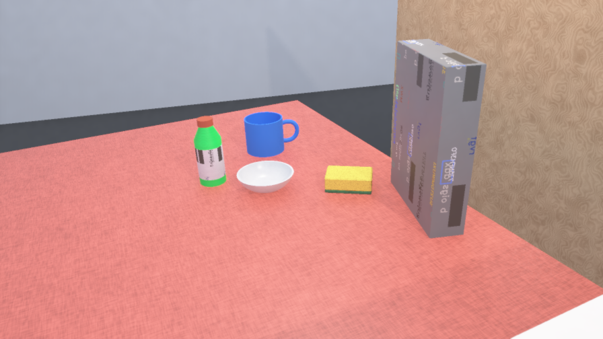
(1) From the camera's point of view, is the mug near (x=266, y=134) more than 19 inches away? Yes or no?
Solution: Yes.
(2) Give the depth of the bottle near (x=209, y=153) relative to the camera.
Solution: Roughly 33.8 inches.
(3) How much distance lies between the bowl near (x=265, y=175) and the bottle near (x=209, y=153), point to point?
Solution: About 4.7 inches, straight-line.
(4) the bowl near (x=265, y=175) further from lens than the box near (x=435, y=132)
Yes or no?
Solution: Yes.
(5) Report the depth value at point (x=234, y=153).
Solution: Approximately 40.7 inches.
(6) Can you tell me which is farther away, point (x=182, y=140) or point (x=408, y=85)?
Solution: point (x=182, y=140)
(7) If you measured straight from the box near (x=435, y=132) to the mug near (x=266, y=134) with a ruler, what would you get?
Solution: It's about 17.1 inches.
(8) Find the depth of point (x=430, y=232).
Solution: 27.4 inches or so.
